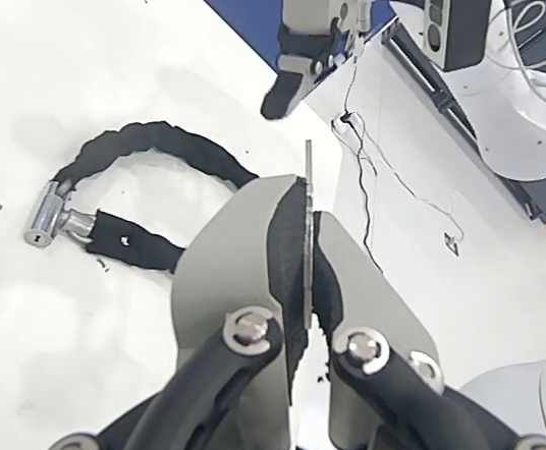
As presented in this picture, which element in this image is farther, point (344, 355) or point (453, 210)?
point (453, 210)

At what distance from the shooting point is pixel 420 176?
3006mm

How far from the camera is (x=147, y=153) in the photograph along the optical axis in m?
0.47

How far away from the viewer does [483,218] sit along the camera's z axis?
11.189ft

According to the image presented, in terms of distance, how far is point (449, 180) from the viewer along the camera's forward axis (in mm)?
3326

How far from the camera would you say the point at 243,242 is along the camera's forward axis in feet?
0.36

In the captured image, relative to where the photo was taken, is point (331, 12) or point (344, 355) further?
point (331, 12)

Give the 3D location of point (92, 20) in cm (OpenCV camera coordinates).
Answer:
(-19.4, -21.9, 53.1)

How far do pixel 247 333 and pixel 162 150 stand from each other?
0.42 meters

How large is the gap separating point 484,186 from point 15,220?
12.943ft

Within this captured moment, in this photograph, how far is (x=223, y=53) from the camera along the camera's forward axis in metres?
0.69

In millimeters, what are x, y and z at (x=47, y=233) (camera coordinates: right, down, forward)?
(-154, 6, 343)

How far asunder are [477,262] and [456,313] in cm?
67.3

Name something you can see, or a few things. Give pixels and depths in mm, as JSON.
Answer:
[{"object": "lock", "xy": [42, 219], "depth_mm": 347}]

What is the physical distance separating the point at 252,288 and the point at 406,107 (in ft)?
12.10

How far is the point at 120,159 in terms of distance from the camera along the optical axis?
1.469 ft

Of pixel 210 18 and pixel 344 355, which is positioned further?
pixel 210 18

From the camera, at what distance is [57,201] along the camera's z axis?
361 mm
